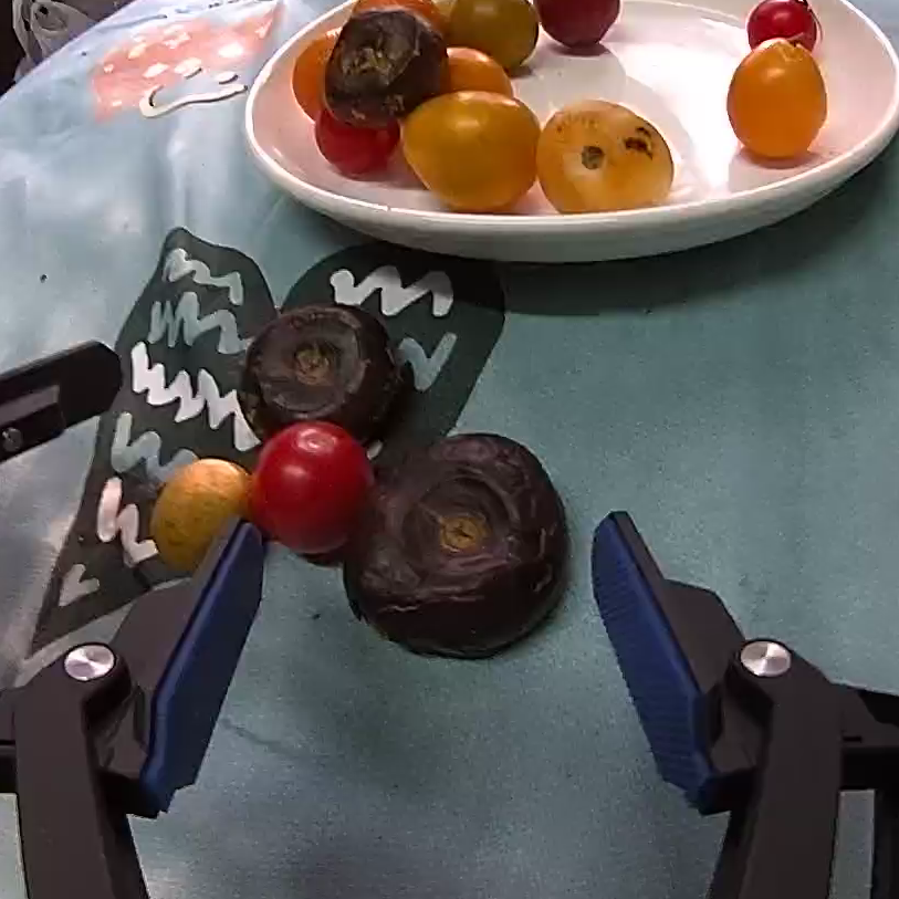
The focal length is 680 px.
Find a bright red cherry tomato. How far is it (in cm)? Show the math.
Pixel: (311, 484)
Edge pixels: (282, 545), (341, 426)
Size in pixels = √((341 - 282)² + (545 - 426)²) = 133 px
True size ≈ 2.9 cm
Depth = focal length × true size / size in pixels = 680 × 2.9 / 133 = 14.8 cm
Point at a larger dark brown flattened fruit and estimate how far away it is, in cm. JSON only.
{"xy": [458, 556], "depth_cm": 12.4}
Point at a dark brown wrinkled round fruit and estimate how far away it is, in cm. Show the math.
Pixel: (320, 367)
Edge pixels: (244, 368), (411, 377)
Size in pixels = √((411 - 244)² + (377 - 368)²) = 167 px
True size ≈ 4.4 cm
Depth = focal length × true size / size in pixels = 680 × 4.4 / 167 = 17.9 cm
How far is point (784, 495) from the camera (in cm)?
13.2
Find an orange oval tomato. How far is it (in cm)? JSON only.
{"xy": [775, 95], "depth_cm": 18.2}
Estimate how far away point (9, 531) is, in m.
0.18
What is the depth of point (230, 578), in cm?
10.1
